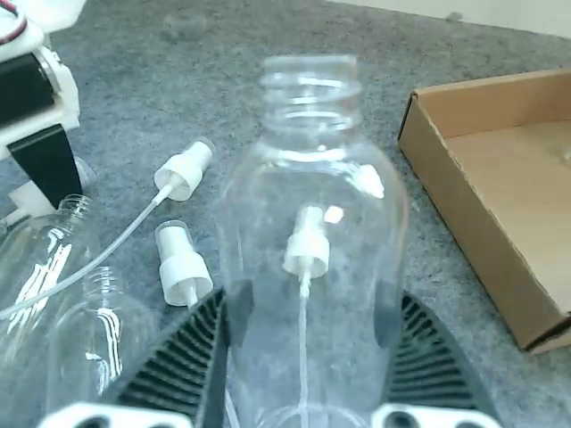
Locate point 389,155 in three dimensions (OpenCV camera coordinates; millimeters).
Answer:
(62, -39, 267)

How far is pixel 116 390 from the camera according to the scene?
81 mm

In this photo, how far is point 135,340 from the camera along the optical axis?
18.0cm

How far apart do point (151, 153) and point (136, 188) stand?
31mm

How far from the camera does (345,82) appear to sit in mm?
314

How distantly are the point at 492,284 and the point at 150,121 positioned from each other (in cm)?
23.8

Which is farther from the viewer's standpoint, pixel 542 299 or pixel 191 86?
pixel 191 86

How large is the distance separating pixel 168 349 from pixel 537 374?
0.168 meters

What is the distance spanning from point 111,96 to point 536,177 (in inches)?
11.77

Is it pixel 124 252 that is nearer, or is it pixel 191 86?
pixel 124 252

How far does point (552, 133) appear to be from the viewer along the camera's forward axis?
0.281 meters

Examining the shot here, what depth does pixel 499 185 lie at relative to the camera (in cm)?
25.0

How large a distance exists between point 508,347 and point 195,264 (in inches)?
5.98

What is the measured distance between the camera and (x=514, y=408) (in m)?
0.172

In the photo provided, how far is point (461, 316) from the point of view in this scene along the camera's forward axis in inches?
7.79

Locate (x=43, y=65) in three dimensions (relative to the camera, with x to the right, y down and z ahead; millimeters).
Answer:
(-105, -62, 167)

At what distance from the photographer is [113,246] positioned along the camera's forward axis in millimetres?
214

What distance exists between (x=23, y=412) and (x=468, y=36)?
41.1 centimetres

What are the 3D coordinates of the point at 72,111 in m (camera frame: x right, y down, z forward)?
(-0.101, -0.046, 0.183)

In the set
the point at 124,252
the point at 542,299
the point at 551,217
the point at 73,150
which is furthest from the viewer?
the point at 73,150

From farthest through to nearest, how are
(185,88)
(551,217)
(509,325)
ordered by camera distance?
(185,88)
(551,217)
(509,325)

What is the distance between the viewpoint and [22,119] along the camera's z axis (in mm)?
173

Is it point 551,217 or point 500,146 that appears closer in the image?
point 551,217
